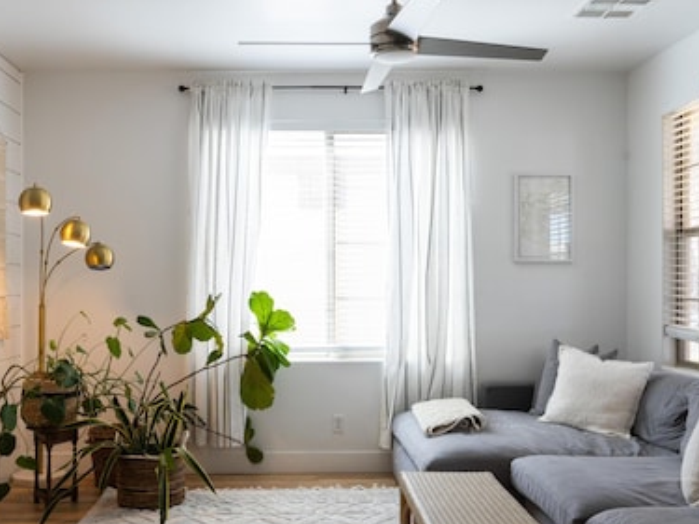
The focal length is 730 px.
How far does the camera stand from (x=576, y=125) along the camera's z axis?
5179 mm

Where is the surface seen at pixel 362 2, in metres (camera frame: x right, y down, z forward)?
(0.07, -1.33, 3.81)

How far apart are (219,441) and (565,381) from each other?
7.50 ft

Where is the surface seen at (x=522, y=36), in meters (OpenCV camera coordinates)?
(1.02, -1.33, 4.39)

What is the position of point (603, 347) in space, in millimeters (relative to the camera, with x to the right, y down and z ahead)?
(1782, 607, 5142)

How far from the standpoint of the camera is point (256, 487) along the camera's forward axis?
180 inches

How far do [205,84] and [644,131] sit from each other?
9.75ft

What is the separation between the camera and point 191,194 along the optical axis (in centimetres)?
492

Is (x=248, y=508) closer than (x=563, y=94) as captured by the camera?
Yes

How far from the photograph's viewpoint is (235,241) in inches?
192

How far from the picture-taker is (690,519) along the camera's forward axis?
255 cm

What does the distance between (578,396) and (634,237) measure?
138 centimetres

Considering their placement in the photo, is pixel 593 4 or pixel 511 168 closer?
pixel 593 4

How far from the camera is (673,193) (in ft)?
15.1

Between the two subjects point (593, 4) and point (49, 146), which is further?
point (49, 146)

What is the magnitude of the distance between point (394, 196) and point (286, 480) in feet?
6.65

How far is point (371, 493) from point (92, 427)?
1.83m

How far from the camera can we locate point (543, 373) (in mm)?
4770

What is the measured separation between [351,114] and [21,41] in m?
2.12

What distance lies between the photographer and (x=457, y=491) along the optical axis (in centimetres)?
286

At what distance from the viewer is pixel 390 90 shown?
5.02m
